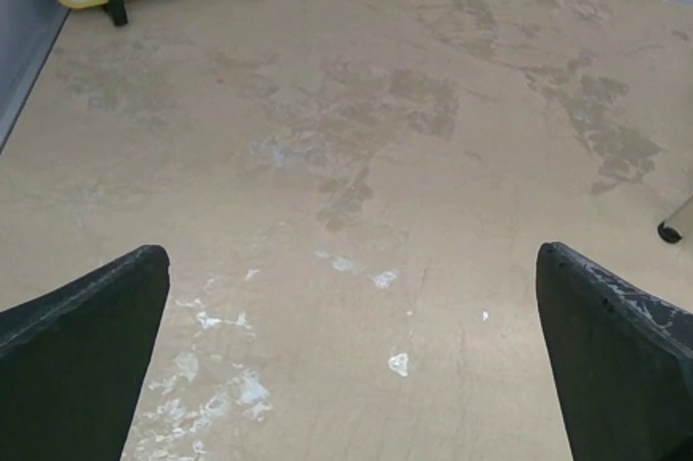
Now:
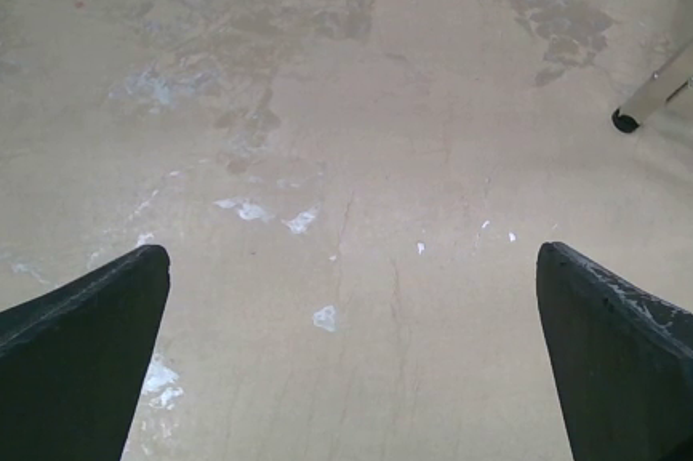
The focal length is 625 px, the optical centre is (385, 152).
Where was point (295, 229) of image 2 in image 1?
[379, 284]
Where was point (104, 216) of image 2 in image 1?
[222, 250]
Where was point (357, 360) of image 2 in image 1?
[424, 405]
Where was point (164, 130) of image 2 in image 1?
[277, 188]
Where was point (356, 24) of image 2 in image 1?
[441, 124]
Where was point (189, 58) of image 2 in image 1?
[303, 133]
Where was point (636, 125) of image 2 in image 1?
[679, 237]
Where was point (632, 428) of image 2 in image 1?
on the gripper
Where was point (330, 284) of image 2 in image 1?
[405, 334]
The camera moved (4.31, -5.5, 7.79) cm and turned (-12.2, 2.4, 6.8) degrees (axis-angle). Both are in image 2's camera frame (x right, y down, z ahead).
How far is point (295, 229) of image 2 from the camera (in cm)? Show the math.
In image 1: (379, 284)
Lens distortion: small
Corrected for the turn = (379, 284) rotated by (12.2, -2.4, -6.8) degrees = (361, 151)
Shift in y = 151 - 229 = -78 px
Pixels from centre = 151 - 152 = -1 px
Depth = (focal length · move down - pixels from centre · move ahead) / shift = (625 · (-5.5) - (-1) · 7.79) / (-78) = (-3437.5 - (-7.79)) / (-78) = -3429.71 / (-78) = 44.0 cm
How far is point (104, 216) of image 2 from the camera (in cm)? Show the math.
In image 1: (222, 250)
Lens distortion: small
Corrected for the turn = (222, 250) rotated by (12.2, -2.4, -6.8) degrees = (201, 137)
Shift in x = 201 - 104 = 97 px
Pixels from centre = 201 - 385 = -184 px
Depth = (focal length · move right - pixels from centre · move ahead) / shift = (625 · 4.31 - (-184) · 7.79) / 97 = (2693.75 - (-1433.36)) / 97 = 4127.11 / 97 = 42.5 cm
